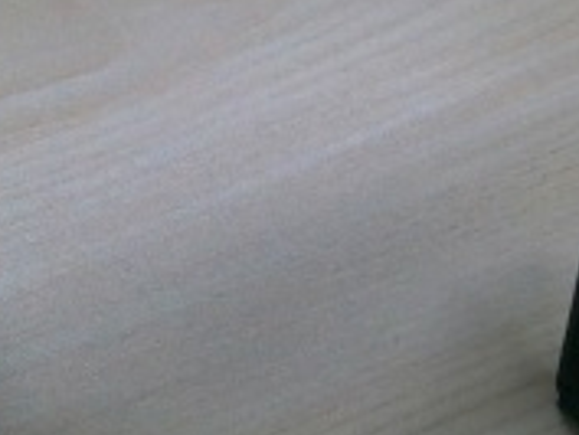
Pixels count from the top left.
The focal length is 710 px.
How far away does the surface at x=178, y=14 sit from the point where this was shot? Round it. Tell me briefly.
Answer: Its depth is about 13 cm.
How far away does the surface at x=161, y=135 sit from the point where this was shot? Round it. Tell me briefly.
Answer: Its depth is about 12 cm.
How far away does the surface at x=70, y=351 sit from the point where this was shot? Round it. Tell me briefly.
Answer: Its depth is about 10 cm.
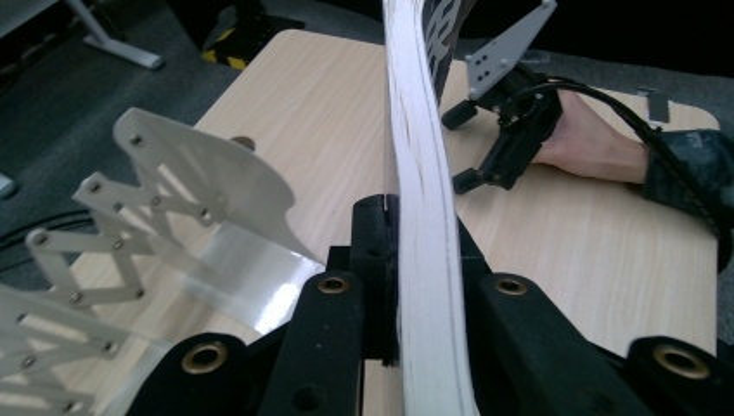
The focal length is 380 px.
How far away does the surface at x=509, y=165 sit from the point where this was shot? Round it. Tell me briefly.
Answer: Its depth is about 35 cm.
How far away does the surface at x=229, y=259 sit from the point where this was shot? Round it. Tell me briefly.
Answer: Its depth is about 40 cm.
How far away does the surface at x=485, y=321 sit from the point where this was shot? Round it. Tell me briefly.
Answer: Its depth is about 7 cm.
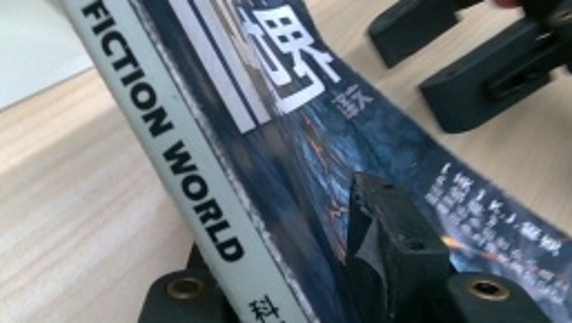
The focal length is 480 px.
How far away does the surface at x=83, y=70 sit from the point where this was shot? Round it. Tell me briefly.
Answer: Its depth is about 21 cm.
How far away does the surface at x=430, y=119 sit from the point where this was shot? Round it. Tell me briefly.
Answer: Its depth is about 25 cm.
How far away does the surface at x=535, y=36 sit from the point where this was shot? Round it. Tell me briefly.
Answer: Its depth is about 16 cm.
